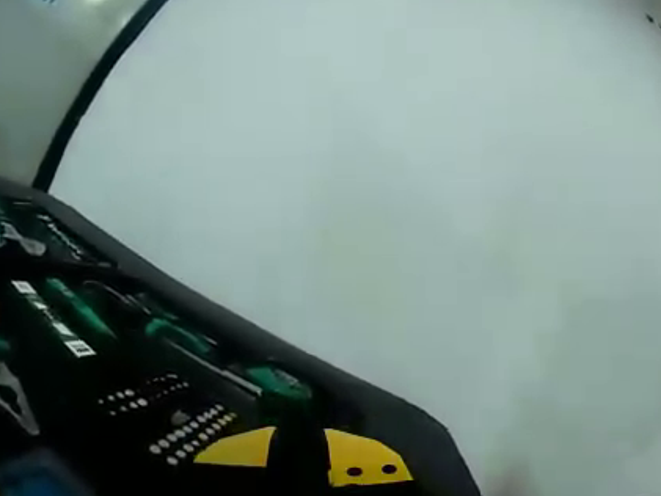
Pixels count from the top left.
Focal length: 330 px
**Which of these two is further from the camera: the point at (113, 410), the point at (220, 80)?
a) the point at (113, 410)
b) the point at (220, 80)**
b

**Under 200 millimetres from the camera, the point at (526, 357)?
a) No
b) Yes**
a

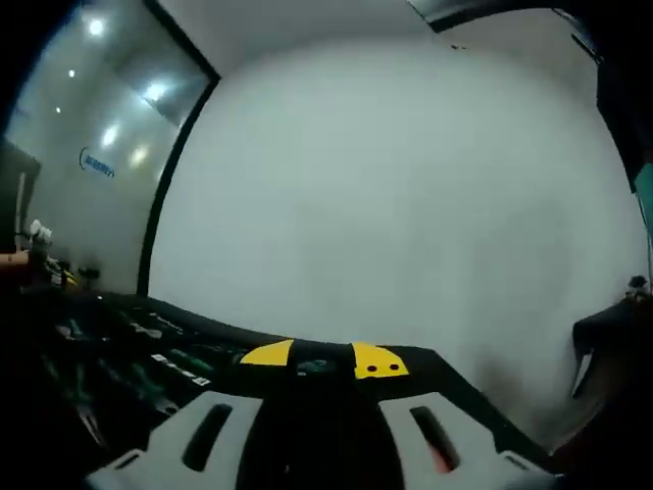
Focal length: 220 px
**Which of these two is further from the camera: the point at (339, 208), the point at (171, 198)?
a) the point at (339, 208)
b) the point at (171, 198)**
b

**Under 300 millimetres from the camera, the point at (443, 234)?
a) No
b) Yes**
a

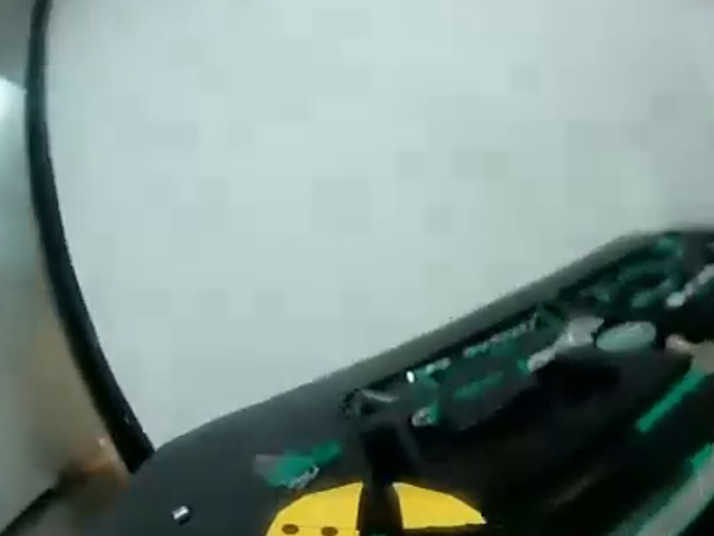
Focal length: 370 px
**Under 330 millimetres from the camera, the point at (341, 43)?
a) Yes
b) No**
b

